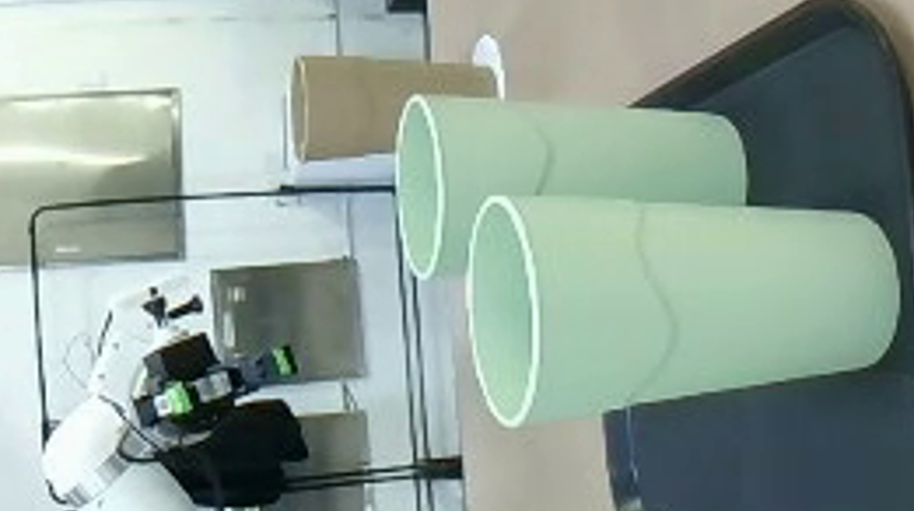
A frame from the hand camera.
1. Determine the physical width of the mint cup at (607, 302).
Just about 7.0 centimetres.
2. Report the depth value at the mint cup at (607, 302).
44.5 centimetres, roughly.
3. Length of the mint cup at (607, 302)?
17.2 centimetres.
